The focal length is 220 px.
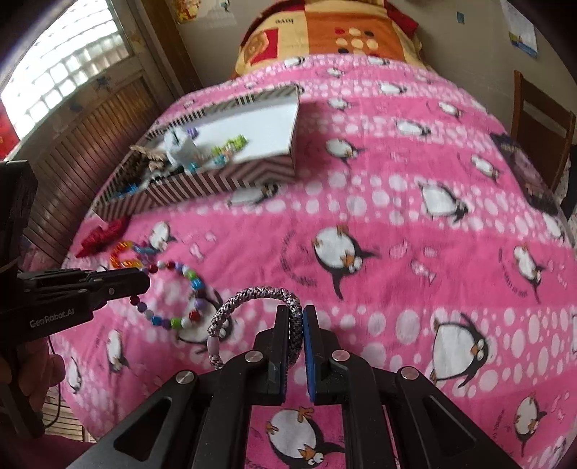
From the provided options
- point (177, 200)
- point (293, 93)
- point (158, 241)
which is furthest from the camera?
point (293, 93)

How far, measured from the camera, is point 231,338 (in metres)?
0.15

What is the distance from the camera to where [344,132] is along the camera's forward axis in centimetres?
24.9

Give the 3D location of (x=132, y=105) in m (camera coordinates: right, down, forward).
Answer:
(-0.519, -0.494, 0.462)

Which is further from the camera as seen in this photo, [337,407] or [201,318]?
[201,318]

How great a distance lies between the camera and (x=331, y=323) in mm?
140

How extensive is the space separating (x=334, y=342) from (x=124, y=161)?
0.45 m

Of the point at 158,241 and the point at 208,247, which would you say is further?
the point at 158,241

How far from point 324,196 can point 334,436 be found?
0.629 ft

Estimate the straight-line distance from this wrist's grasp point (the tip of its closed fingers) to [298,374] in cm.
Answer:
3.9

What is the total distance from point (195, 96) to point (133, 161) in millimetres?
333

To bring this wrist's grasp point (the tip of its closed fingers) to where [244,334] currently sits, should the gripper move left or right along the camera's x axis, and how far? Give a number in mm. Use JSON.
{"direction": "left", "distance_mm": 33}

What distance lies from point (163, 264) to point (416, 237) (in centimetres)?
22.8

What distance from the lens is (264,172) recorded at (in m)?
0.20

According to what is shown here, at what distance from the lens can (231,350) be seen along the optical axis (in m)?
0.14

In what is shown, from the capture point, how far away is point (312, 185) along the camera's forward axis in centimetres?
20.9

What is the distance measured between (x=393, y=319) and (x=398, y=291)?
0.02 meters

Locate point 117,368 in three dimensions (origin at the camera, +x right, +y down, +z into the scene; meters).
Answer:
(-0.170, 0.110, 0.147)

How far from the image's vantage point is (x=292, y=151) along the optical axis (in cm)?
19.9

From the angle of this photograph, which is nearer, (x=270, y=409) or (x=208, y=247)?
(x=270, y=409)

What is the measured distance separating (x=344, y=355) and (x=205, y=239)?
17.0 centimetres

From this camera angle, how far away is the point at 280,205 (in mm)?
203

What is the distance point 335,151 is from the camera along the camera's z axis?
232 millimetres

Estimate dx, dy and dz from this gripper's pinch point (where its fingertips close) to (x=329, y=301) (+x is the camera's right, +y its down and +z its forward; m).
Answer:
(0.025, -0.005, 0.019)

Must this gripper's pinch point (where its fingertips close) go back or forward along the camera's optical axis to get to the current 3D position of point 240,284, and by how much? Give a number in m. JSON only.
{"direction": "forward", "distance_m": 0.040}

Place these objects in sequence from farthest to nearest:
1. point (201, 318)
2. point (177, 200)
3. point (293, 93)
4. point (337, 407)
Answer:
point (293, 93), point (177, 200), point (201, 318), point (337, 407)

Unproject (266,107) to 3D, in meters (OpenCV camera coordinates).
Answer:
(-0.042, -0.264, 0.330)
